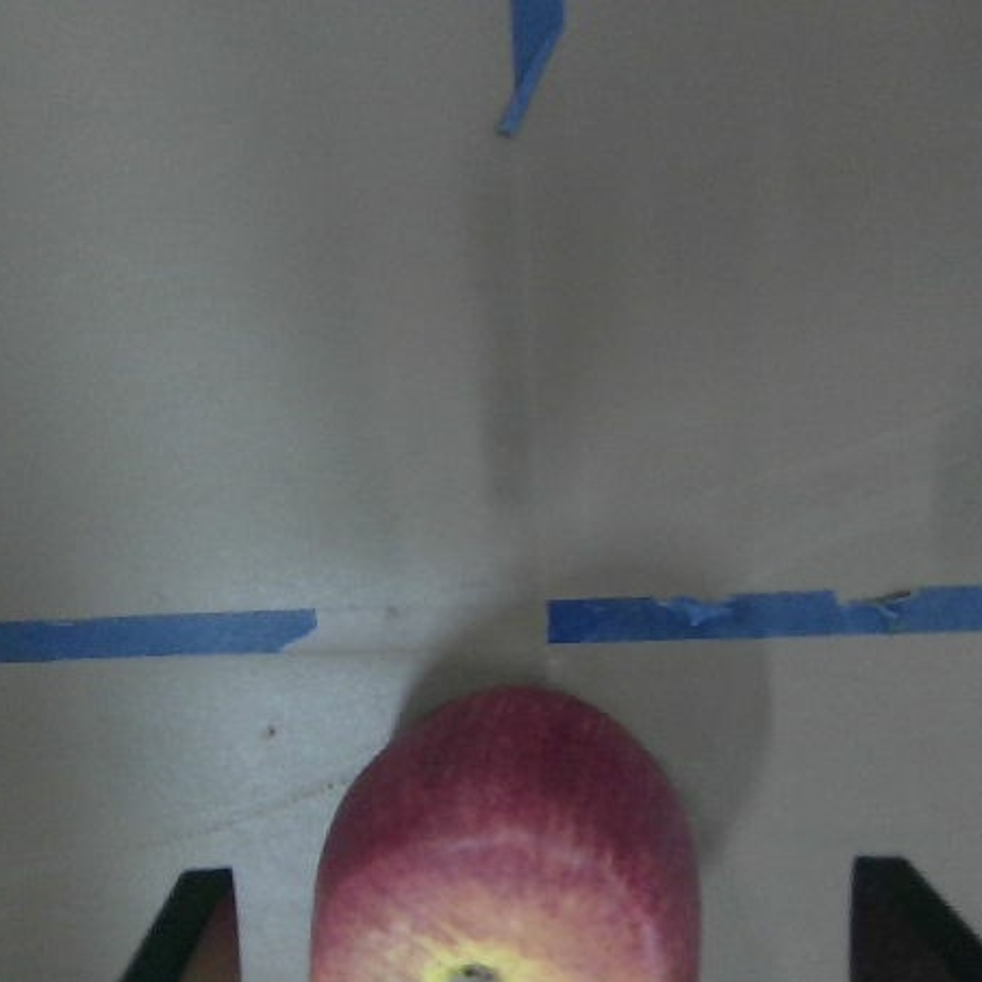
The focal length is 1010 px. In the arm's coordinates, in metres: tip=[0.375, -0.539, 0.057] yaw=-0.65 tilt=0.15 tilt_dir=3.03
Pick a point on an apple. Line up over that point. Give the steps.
Apple: at (509, 889)
Going straight down, the gripper lands at: (538, 874)
Gap right in the image ≈ -0.004 m
Gap up in the image ≈ -0.003 m
Image right, in the arm's axes = (cos(yaw), sin(yaw)) = (cos(-0.65), sin(-0.65)) = (0.796, -0.605)
Image up, in the arm's axes = (-sin(yaw), cos(yaw)) = (0.605, 0.796)
Move = gap right * image right + gap up * image up = -0.004 * (0.796, -0.605) + (-0.003) * (0.605, 0.796) = (-0.005, 0.000) m
Target = tip + move = (0.375, -0.539) + (-0.005, 0.000) = (0.370, -0.539) m
Distance to move = sqrt((-0.005)^2 + 0.000^2) = 0.005 m
Lined up before the move (within 0.02 m)? 0.005 < 0.02, so yes
